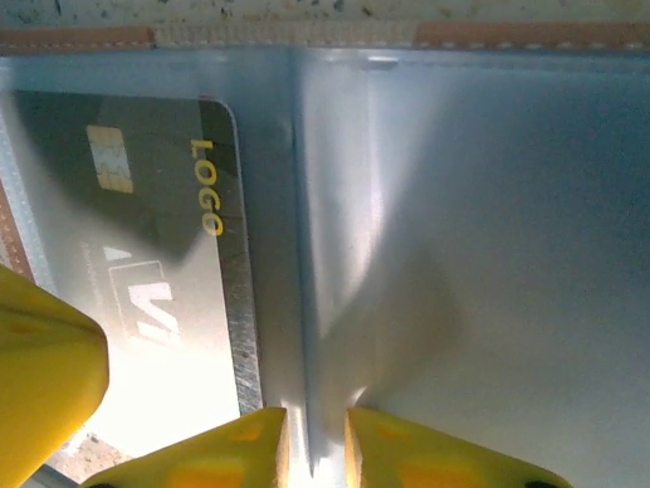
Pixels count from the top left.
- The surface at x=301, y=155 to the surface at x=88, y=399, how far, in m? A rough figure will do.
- As the crow flies, the surface at x=301, y=155 to the surface at x=88, y=399 is 0.06 meters.
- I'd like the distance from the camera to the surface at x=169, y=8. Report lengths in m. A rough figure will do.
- The distance from the camera to the surface at x=169, y=8 is 0.08 meters.
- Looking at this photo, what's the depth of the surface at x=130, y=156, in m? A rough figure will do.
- The surface at x=130, y=156 appears at a camera distance of 0.09 meters.
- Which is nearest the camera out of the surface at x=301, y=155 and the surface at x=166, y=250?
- In the comparison between the surface at x=301, y=155 and the surface at x=166, y=250, the closer to the camera is the surface at x=301, y=155.
